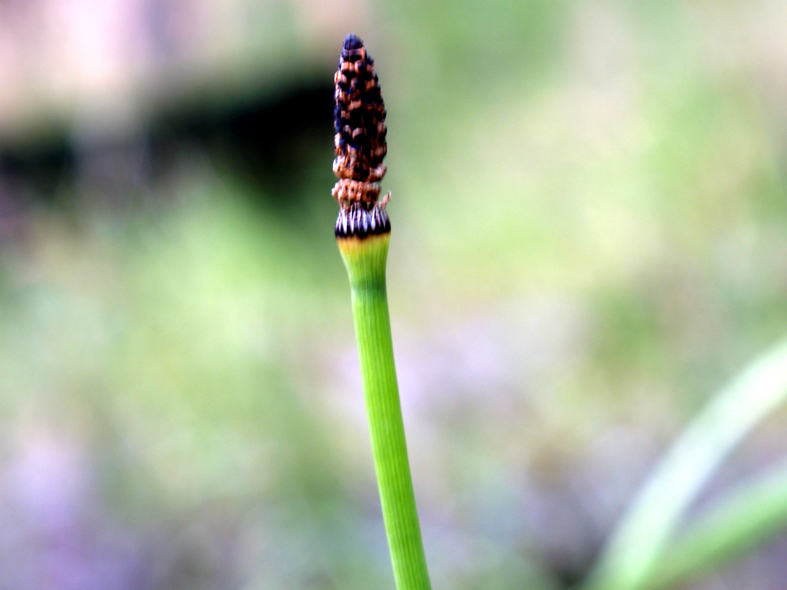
I'd like the distance from the camera to the brown spore cone at (357, 144). Use centimetres. Tell me briefly.
Answer: It's about 15.0 centimetres away.
camera to point (373, 324) distance pls
Use centimetres. Tell me briefly.
Answer: Roughly 14.6 centimetres from the viewpoint.
Measure the brown spore cone at (357, 144) to point (373, 324), straight line. Use centimetres. Tell me briefly.
Answer: Looks like 2.0 centimetres.
distance from camera to point (398, 492)? Use centimetres. Tell me briefly.
Answer: About 14.8 centimetres.
